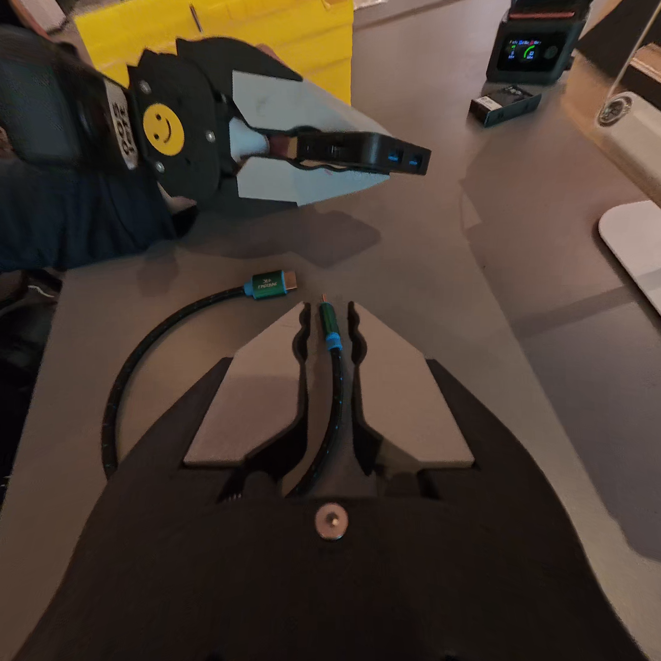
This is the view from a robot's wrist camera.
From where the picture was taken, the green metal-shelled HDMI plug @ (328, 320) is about 7.3 inches away.
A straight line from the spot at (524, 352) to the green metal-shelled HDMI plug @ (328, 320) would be 5.0 inches long.
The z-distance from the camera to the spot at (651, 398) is 6.1 inches.
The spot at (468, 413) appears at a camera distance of 3.0 inches.
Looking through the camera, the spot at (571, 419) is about 6.1 inches away.
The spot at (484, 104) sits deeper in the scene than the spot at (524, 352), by 4.4 inches.
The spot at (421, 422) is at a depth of 2.9 inches.
